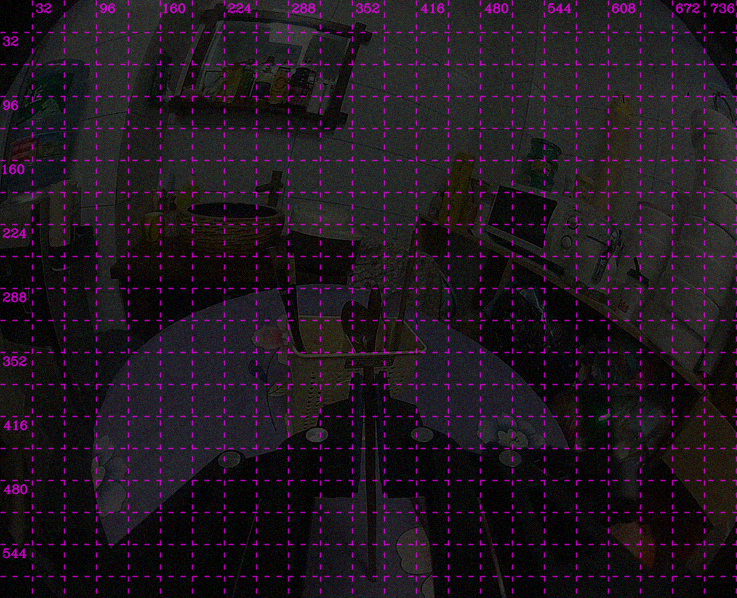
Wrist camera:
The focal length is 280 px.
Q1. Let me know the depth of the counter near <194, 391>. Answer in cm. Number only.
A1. 34

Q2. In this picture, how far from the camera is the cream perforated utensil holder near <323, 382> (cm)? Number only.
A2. 27

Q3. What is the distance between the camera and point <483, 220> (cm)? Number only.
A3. 113

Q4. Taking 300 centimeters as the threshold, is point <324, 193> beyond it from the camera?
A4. no

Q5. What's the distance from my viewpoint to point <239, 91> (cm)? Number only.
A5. 77

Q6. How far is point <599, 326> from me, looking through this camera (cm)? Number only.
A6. 66

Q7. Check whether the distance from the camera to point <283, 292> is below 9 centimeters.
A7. no

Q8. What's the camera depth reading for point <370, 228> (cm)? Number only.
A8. 123

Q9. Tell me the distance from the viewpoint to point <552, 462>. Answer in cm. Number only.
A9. 19

